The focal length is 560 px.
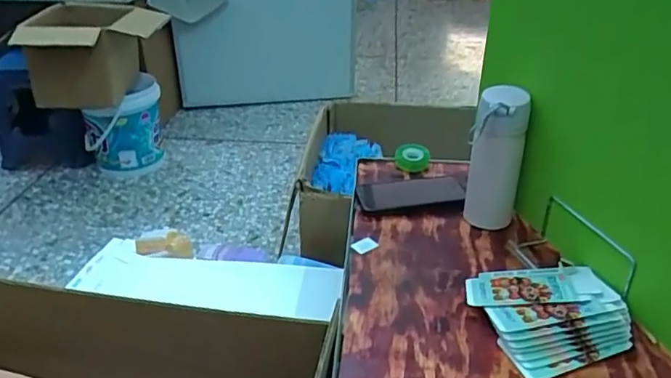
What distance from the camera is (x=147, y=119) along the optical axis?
7.246ft

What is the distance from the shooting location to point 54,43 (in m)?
1.784

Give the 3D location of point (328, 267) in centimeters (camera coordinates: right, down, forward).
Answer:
(-1.3, 14.3, 102.0)

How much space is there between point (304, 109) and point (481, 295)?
2.017 m

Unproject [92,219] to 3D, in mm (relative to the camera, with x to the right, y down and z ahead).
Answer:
(-845, 107, 1942)

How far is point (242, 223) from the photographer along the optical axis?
6.354ft

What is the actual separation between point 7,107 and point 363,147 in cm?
181.9

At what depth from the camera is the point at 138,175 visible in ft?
7.193

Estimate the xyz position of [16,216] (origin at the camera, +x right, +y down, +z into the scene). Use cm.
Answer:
(-115.1, 10.1, 201.3)

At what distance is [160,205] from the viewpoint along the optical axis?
2016 millimetres

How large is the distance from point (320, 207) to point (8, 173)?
182.8 cm

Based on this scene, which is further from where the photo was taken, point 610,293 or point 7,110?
point 7,110

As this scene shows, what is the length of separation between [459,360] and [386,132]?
89.0cm

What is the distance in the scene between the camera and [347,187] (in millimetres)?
1260

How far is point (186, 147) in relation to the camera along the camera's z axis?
244.2cm

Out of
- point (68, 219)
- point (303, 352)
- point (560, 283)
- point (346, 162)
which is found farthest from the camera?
point (68, 219)

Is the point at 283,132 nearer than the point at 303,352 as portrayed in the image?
No

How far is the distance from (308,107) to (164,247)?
5.337 feet

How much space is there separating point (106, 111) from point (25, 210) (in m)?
0.495

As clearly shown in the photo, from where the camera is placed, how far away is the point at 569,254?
72.5 centimetres

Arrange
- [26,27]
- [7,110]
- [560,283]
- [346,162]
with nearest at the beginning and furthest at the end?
[560,283] → [346,162] → [26,27] → [7,110]

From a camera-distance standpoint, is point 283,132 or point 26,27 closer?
point 26,27

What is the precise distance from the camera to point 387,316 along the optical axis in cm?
64.6
